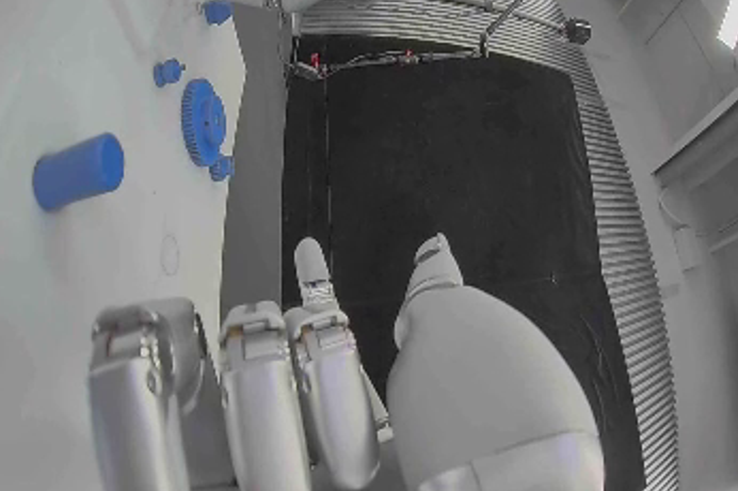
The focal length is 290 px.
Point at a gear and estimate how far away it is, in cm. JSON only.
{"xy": [201, 124], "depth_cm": 18.6}
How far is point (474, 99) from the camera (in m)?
1.038
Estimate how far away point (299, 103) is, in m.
0.880
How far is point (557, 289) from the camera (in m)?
1.072
